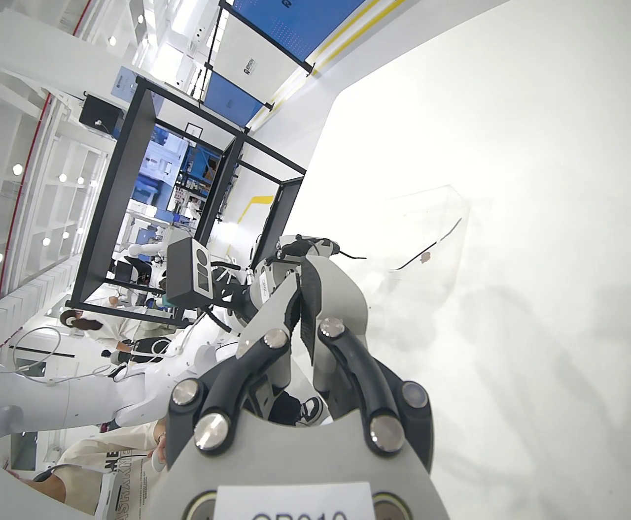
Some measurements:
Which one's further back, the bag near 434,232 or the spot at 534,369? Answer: Looks like the bag near 434,232.
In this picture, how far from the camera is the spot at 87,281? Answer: Depth: 0.69 m.
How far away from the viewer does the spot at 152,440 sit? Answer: 0.72 m or so.
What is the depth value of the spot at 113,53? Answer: Depth: 3.13 m.
